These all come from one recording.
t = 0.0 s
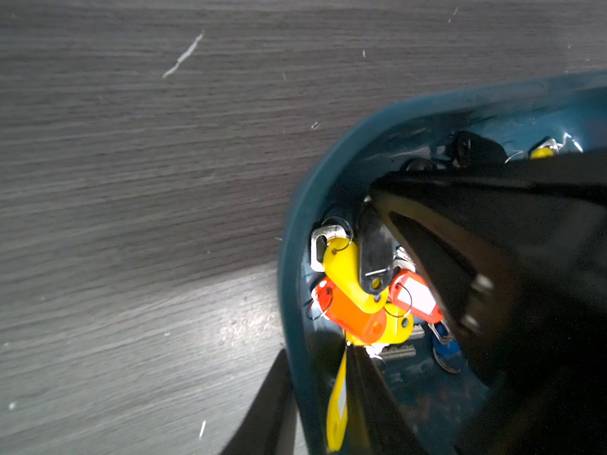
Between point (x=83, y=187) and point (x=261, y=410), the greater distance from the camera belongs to point (x=83, y=187).
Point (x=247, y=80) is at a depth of 11.3 centimeters.
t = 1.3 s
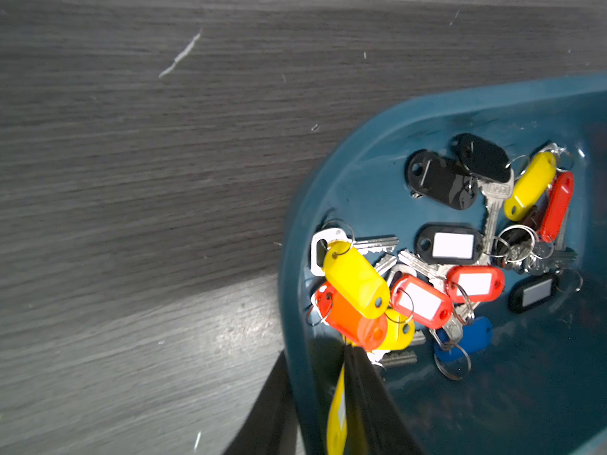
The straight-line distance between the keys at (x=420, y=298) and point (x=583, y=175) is 14.3 centimeters.
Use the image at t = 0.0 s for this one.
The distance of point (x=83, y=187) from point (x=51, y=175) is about 1.0 centimeters.
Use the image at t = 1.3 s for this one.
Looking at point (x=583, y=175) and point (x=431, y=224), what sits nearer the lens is point (x=431, y=224).
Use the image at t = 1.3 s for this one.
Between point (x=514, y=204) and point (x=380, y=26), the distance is 12.5 centimeters.
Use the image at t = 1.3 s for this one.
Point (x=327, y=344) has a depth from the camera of 11.7 centimeters.
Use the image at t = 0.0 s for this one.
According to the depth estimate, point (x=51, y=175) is 10.2 centimeters from the camera.
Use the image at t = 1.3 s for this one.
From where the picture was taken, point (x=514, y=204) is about 15.1 centimeters away.
